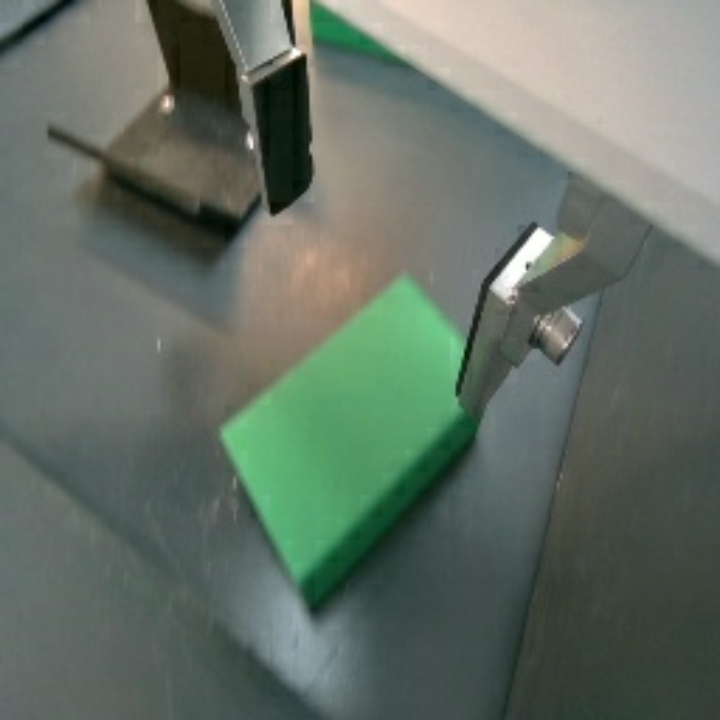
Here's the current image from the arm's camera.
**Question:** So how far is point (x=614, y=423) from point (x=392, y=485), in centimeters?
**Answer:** Roughly 10.0 centimeters.

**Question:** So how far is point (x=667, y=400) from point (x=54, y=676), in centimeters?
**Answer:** Roughly 22.9 centimeters.

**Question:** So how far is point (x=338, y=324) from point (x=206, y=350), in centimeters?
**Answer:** Roughly 7.3 centimeters.

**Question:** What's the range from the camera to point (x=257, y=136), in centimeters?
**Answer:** Roughly 15.0 centimeters.

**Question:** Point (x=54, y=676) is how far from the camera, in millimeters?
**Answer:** Roughly 134 millimeters.

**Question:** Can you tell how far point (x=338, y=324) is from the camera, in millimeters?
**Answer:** Roughly 243 millimeters.

